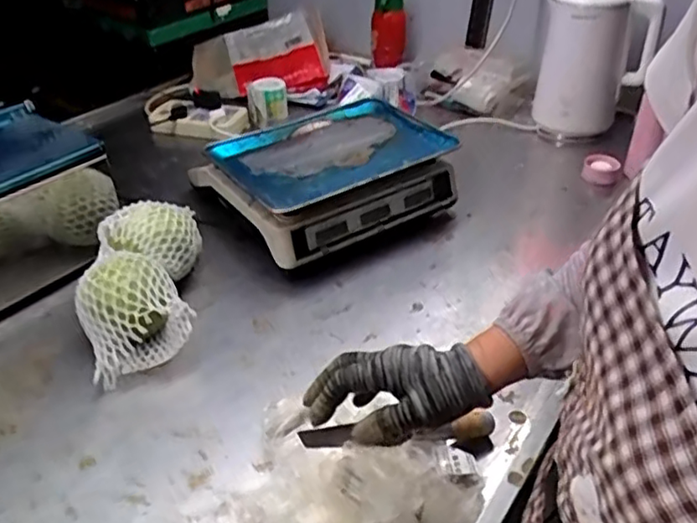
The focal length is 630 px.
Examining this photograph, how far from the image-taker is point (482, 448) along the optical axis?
62.6cm

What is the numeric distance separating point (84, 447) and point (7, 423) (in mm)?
108

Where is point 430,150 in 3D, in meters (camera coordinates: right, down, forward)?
(0.118, -0.160, 0.905)

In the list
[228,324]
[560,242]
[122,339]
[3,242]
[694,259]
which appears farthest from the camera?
[560,242]

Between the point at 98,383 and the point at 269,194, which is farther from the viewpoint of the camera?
the point at 269,194

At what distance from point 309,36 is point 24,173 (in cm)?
81.0

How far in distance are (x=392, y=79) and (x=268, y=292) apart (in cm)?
63.6

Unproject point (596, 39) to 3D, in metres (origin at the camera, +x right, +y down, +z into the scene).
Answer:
(0.417, -0.372, 1.055)

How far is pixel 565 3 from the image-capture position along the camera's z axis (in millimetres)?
1073

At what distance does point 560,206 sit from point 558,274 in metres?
0.60

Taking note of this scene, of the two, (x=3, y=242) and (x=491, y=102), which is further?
(x=491, y=102)

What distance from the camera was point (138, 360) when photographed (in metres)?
0.71

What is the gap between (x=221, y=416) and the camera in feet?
2.17

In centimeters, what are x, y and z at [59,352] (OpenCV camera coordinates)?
(-34.4, 10.8, 75.1)

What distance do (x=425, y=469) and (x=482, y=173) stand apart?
2.535 ft

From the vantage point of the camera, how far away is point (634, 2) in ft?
3.42

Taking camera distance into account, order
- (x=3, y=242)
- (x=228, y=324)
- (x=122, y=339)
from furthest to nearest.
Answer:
(x=3, y=242)
(x=228, y=324)
(x=122, y=339)

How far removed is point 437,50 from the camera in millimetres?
1352

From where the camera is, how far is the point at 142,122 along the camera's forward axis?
1.43 metres

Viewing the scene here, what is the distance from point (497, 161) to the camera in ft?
4.15

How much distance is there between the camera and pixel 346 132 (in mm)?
973

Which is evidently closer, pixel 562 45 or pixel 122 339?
pixel 122 339

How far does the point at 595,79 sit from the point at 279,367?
0.76m
